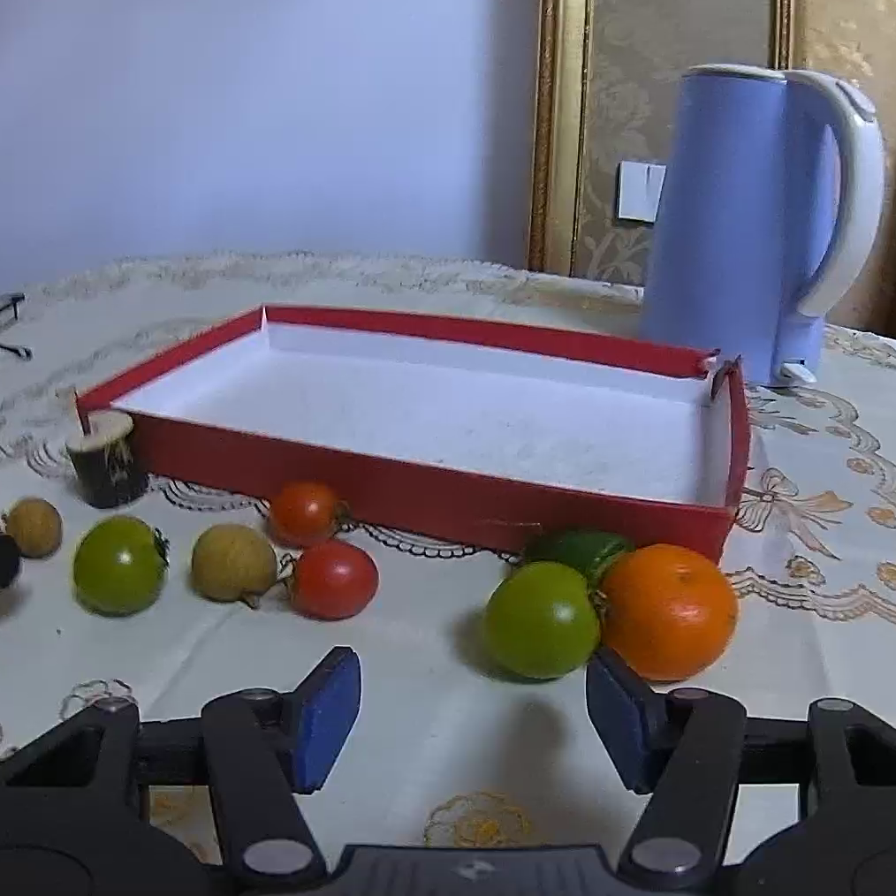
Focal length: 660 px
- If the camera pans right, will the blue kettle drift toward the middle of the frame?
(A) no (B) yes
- (B)
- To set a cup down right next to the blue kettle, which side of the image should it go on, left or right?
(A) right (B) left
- (A)
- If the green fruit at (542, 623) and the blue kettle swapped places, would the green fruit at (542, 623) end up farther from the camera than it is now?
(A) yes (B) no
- (A)
